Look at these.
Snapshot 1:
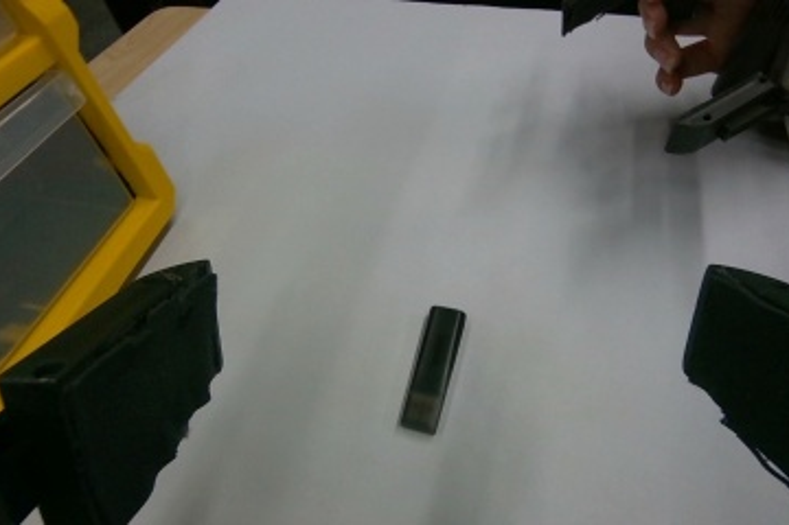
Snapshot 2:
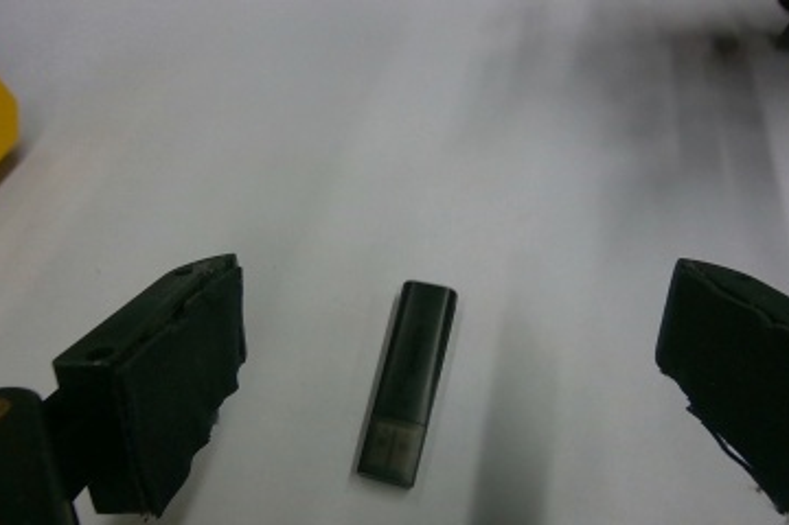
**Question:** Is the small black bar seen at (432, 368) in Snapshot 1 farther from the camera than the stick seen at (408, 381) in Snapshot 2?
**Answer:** Yes

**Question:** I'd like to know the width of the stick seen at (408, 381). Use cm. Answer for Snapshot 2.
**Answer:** 1.7cm

